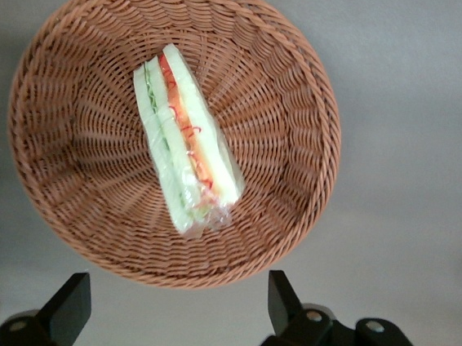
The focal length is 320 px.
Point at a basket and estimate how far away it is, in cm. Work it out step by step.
Location: (51, 60)
Opposite edges: (37, 34), (313, 224)
Size in pixels = sqrt((313 - 37)^2 + (224 - 34)^2) = 335 px
Physical size: about 28.3 cm
Distance = focal length * physical size / size in pixels = 320 * 28.3 / 335 = 27.0 cm
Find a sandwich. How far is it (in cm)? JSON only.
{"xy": [185, 138], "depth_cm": 23.0}
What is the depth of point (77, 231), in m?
0.317
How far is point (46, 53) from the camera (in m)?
0.256
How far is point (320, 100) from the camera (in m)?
0.254
